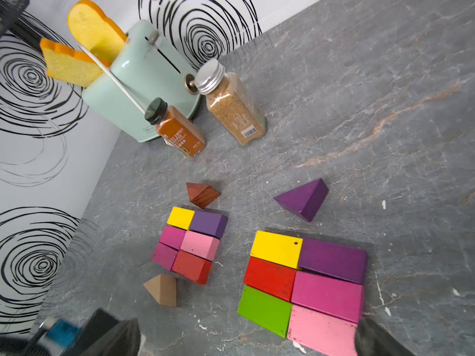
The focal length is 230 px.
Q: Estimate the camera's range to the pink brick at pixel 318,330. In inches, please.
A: Roughly 7.8 in from the viewpoint.
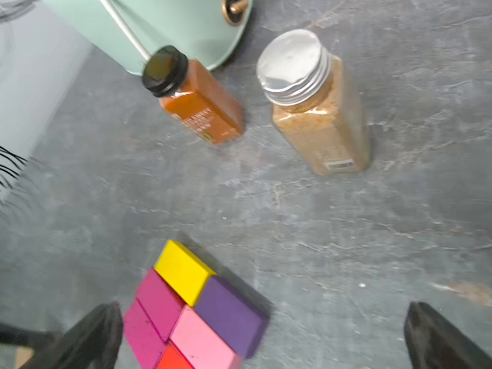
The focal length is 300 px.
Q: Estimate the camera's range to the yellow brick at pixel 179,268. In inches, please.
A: Roughly 10.9 in from the viewpoint.
